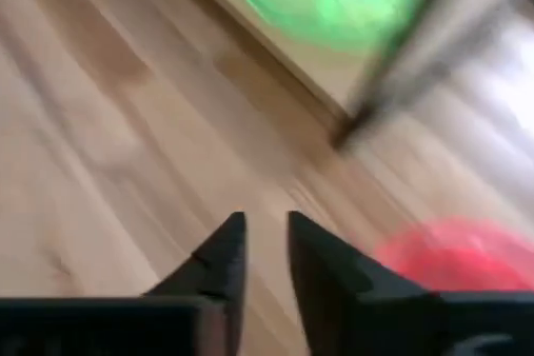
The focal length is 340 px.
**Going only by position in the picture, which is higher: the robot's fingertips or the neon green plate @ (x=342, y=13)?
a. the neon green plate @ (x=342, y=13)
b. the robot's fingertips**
a. the neon green plate @ (x=342, y=13)

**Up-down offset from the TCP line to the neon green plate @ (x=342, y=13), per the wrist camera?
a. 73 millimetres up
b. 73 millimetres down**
a. 73 millimetres up

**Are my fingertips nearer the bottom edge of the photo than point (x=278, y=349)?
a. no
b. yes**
a. no

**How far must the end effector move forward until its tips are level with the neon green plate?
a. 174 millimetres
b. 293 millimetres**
a. 174 millimetres

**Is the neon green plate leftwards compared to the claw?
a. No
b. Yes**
a. No

